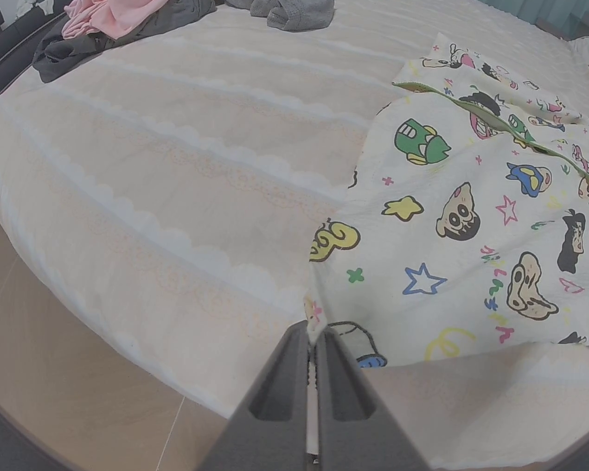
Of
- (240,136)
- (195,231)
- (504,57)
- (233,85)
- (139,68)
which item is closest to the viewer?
(195,231)

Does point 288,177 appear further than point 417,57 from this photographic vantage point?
No

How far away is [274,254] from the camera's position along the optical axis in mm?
140

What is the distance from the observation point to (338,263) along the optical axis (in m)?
0.120

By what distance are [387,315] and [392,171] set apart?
98mm

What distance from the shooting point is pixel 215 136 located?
0.593 feet

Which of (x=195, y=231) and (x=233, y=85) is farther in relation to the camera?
(x=233, y=85)

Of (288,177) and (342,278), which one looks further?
(288,177)

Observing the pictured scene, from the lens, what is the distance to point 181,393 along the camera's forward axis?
0.114m

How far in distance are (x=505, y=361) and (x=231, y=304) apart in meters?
0.166

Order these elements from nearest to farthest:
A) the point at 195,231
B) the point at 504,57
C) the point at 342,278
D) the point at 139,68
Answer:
the point at 342,278 < the point at 195,231 < the point at 139,68 < the point at 504,57

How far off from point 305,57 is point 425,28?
287 millimetres

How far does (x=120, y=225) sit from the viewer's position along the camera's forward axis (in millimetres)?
150

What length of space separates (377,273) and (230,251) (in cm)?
8.3

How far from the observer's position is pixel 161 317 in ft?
0.420

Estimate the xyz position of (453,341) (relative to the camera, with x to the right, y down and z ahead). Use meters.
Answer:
(0.078, 0.056, 0.103)

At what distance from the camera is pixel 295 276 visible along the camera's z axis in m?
0.135

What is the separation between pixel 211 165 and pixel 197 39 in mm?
265

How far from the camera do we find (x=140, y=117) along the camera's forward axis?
19.6 centimetres

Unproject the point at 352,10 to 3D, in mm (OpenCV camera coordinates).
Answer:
(104, -415, 322)

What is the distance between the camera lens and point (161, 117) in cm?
19.4

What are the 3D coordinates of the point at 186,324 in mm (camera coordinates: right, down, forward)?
(-60, 50, 127)

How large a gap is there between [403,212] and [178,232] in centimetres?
13.9
